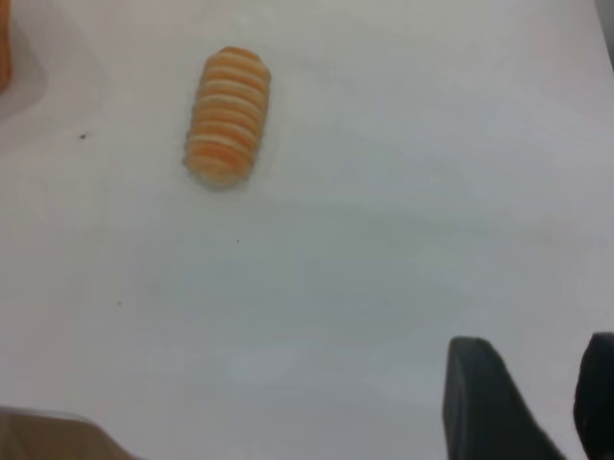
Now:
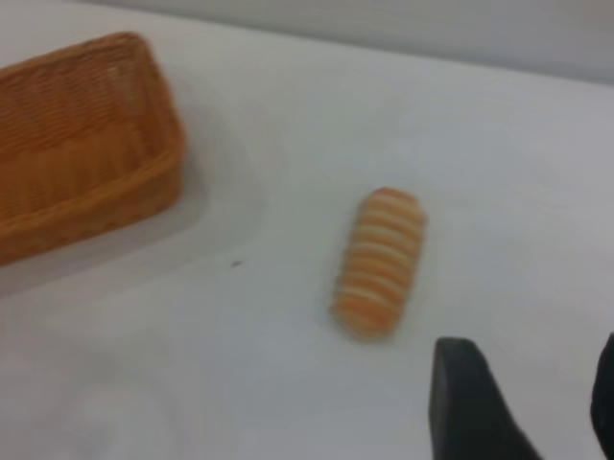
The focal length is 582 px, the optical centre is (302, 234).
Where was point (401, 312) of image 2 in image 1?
[256, 158]
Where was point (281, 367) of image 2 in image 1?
[144, 221]
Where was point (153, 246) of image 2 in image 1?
out of view
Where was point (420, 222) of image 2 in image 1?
[266, 78]
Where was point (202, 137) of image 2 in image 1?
[32, 17]
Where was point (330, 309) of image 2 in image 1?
[187, 160]
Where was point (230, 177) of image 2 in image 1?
[68, 54]
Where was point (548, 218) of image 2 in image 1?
[381, 70]
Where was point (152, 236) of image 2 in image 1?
out of view
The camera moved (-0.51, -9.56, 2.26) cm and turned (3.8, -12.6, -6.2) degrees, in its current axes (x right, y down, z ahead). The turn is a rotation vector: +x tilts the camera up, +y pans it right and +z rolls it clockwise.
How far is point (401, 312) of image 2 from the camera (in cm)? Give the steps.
Same point in image 1: (256, 158)
Lens distortion: small
With the camera's turn undone = (256, 158) rotated by (-3.8, 12.6, 6.2) degrees = (391, 199)
Parallax in y = 199 - 312 = -113 px
Pixels from centre = 199 - 234 = -35 px
Depth = (focal length * move down - pixels from centre * move ahead) / parallax = (582 * (-9.56) - (-35) * 2.26) / (-113) = (-5563.92 - (-79.1)) / (-113) = -5484.82 / (-113) = 48.5 cm
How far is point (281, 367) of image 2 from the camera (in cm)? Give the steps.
Same point in image 1: (144, 221)
Lens distortion: small
With the camera's turn undone = (144, 221) rotated by (-3.8, 12.6, 6.2) degrees = (276, 250)
Parallax in y = 250 - 367 = -117 px
Pixels from centre = 250 - 234 = 16 px
Depth = (focal length * move down - pixels from centre * move ahead) / parallax = (582 * (-9.56) - 16 * 2.26) / (-117) = (-5563.92 - 36.16) / (-117) = -5600.08 / (-117) = 47.9 cm
